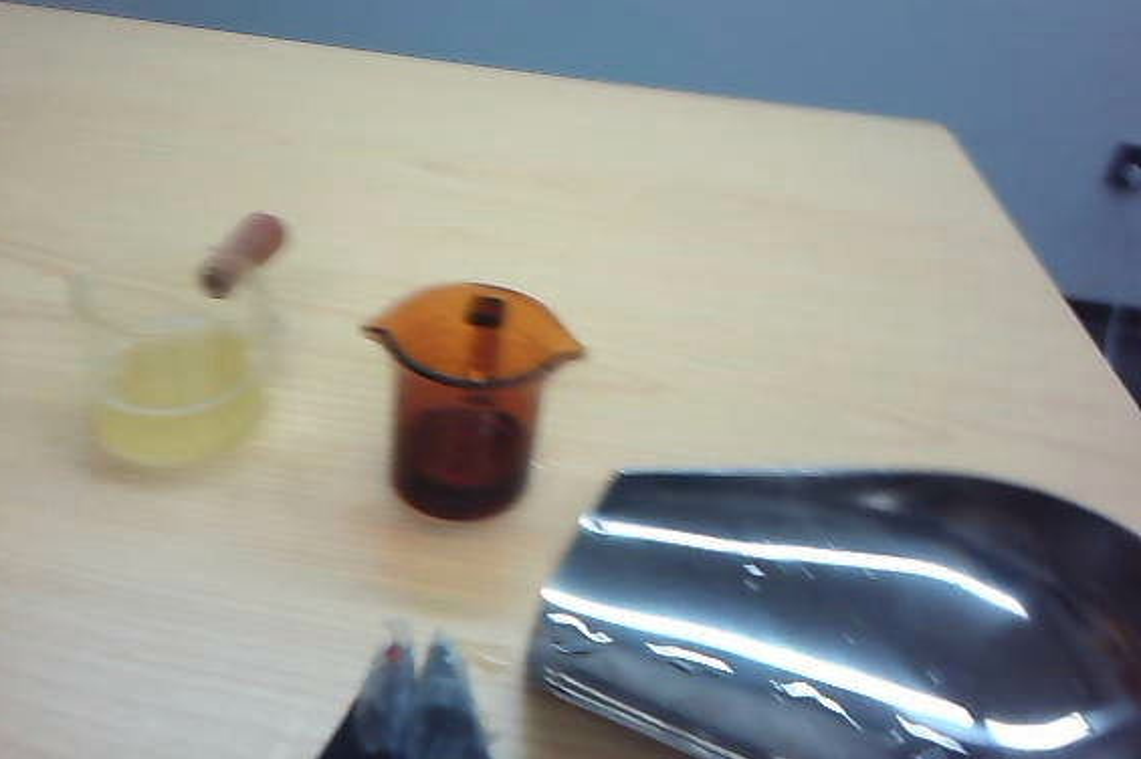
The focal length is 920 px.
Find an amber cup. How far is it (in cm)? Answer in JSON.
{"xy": [471, 398], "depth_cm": 27.5}
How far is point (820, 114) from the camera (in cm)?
68.0
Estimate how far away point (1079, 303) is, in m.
1.900
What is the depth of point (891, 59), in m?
1.680
